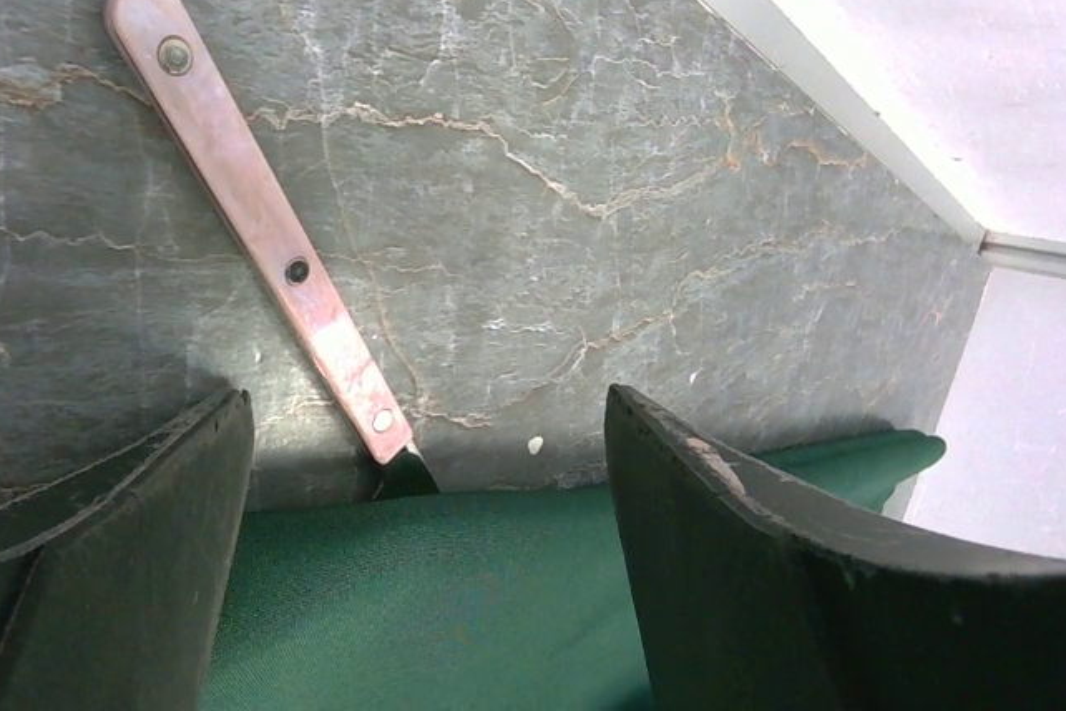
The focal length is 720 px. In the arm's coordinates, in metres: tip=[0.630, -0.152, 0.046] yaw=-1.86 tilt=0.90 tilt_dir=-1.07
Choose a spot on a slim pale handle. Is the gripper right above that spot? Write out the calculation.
Slim pale handle: at (146, 17)
Going straight down, the gripper lands at: (364, 375)
Offset right in the image ≈ -0.043 m
Offset up in the image ≈ 0.073 m
Image right, in the arm's axes = (cos(yaw), sin(yaw)) = (cos(-1.86), sin(-1.86)) = (-0.285, -0.958)
Image up, in the arm's axes = (-sin(yaw), cos(yaw)) = (0.958, -0.285)
Move = offset right × image right + offset up × image up = -0.043 × (-0.285, -0.958) + 0.073 × (0.958, -0.285) = (0.082, 0.020) m
Target = tip + move = (0.630, -0.152) + (0.082, 0.020) = (0.712, -0.132) m
Length of the move = √(0.082² + 0.020²) = 0.084 m
Lined up (within 0.02 m)? 0.084 ≥ 0.02, so no
